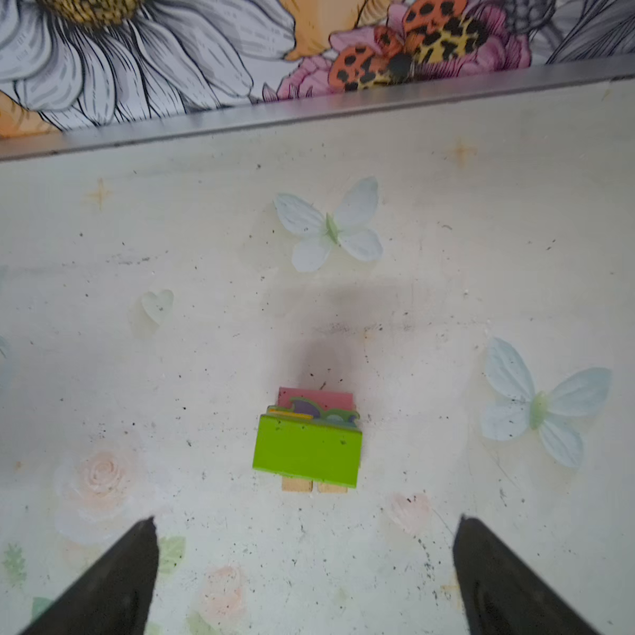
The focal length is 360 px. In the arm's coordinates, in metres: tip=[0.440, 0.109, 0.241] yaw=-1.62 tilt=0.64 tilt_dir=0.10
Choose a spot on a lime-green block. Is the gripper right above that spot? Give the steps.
Lime-green block: at (307, 450)
Spot straight below the gripper: (325, 464)
Error right in the picture ≈ -0.010 m
Error up in the picture ≈ 0.006 m
Picture right, in the arm's axes = (cos(yaw), sin(yaw)) = (cos(-1.62), sin(-1.62)) = (-0.049, -0.999)
Picture up, in the arm's axes = (-sin(yaw), cos(yaw)) = (0.999, -0.049)
Move = error right × picture right + error up × picture up = -0.010 × (-0.049, -0.999) + 0.006 × (0.999, -0.049) = (0.006, 0.010) m
New position = tip + move = (0.440, 0.109) + (0.006, 0.010) = (0.446, 0.119) m
Distance to move = √(0.006² + 0.010²) = 0.012 m
Lined up (within 0.02 m)? 0.012 < 0.02, so yes
